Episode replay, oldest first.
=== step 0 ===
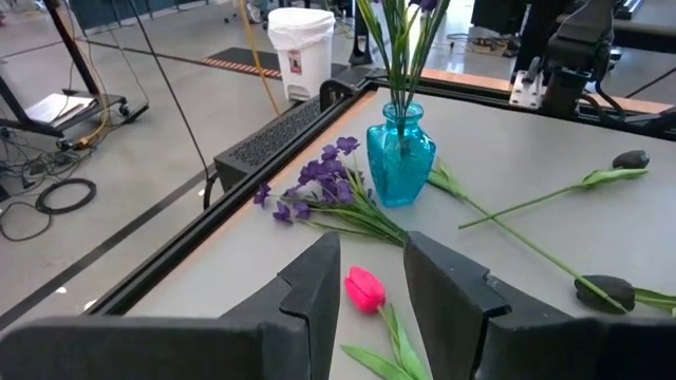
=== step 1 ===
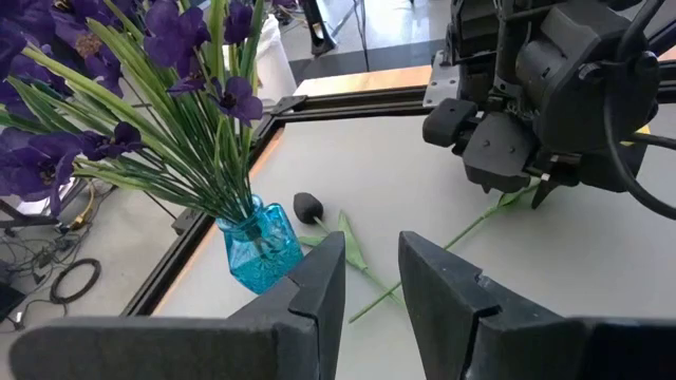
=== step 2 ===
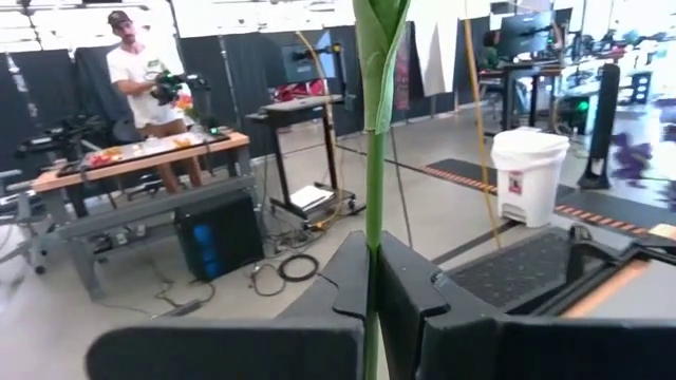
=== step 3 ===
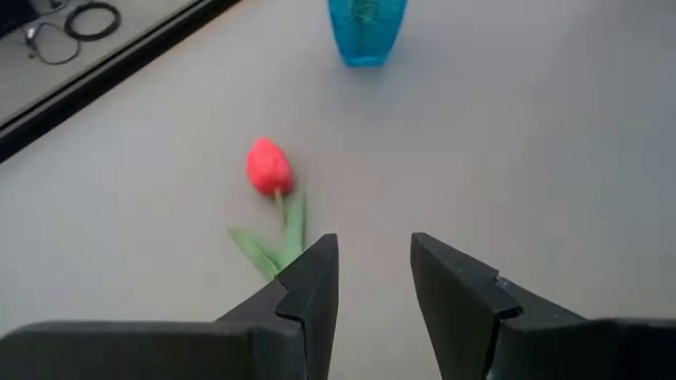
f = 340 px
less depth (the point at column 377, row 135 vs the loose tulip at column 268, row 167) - the loose tulip at column 268, row 167
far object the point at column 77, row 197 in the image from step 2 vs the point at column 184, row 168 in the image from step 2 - the point at column 184, row 168 in the image from step 2
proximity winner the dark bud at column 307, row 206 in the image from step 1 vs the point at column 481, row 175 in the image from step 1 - the point at column 481, row 175 in the image from step 1
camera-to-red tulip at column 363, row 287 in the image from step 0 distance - 12.6 in
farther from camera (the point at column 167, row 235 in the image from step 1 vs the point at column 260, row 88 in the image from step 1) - the point at column 260, row 88 in the image from step 1
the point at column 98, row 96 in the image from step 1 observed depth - 6.6 in
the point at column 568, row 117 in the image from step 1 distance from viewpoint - 7.9 in
